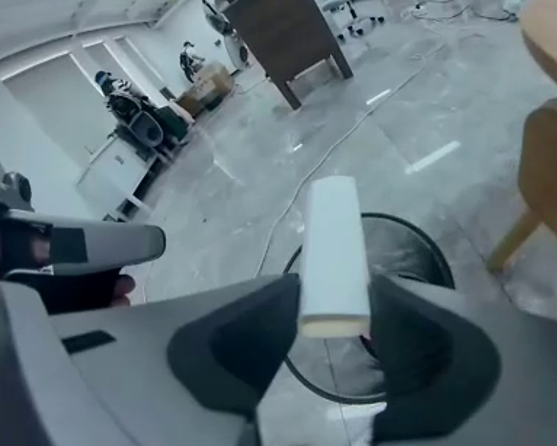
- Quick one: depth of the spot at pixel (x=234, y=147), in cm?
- About 154.4 centimetres.
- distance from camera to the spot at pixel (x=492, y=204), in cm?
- About 35.4 centimetres.
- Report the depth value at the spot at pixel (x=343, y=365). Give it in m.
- About 0.446 metres.
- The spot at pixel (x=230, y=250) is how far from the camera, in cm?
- About 91.5 centimetres.
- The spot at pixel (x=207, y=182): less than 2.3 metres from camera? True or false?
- True.
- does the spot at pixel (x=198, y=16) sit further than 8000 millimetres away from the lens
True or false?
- False.
